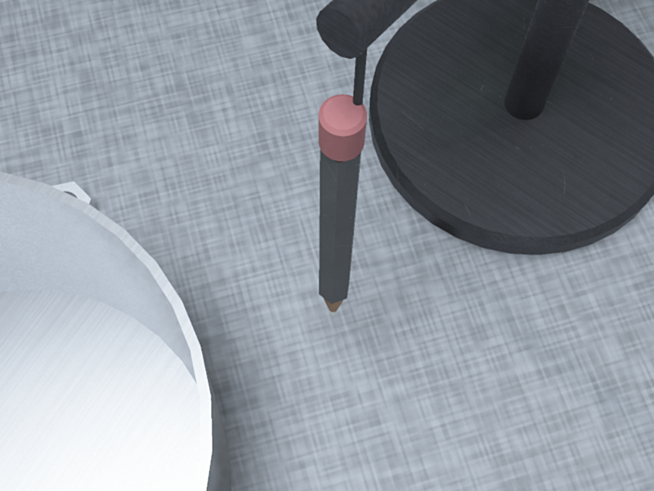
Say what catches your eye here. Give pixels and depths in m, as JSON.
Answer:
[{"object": "pencil", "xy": [338, 192], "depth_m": 0.225}]

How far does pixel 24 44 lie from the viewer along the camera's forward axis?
41.5 centimetres

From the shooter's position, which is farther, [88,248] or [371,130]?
[371,130]

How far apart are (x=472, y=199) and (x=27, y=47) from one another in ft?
0.692

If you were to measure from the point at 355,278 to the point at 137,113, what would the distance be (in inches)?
4.79

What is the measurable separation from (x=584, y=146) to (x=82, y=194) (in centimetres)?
20.7

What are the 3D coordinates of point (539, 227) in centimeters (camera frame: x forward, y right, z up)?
(36.6, 8.5, 0.7)

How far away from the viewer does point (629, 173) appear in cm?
37.6

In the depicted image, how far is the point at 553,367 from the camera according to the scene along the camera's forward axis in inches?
14.07

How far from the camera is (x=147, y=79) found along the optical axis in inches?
16.07

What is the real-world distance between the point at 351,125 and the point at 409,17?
239mm

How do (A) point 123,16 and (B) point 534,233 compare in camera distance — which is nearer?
(B) point 534,233

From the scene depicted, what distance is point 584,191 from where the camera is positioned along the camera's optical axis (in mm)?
373

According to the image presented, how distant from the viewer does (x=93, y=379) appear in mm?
349

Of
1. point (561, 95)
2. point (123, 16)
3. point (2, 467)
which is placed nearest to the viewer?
point (2, 467)

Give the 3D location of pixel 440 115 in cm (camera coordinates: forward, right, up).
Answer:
(38.6, 4.8, 5.4)

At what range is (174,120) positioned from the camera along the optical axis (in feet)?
1.312

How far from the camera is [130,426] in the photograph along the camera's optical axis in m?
0.342
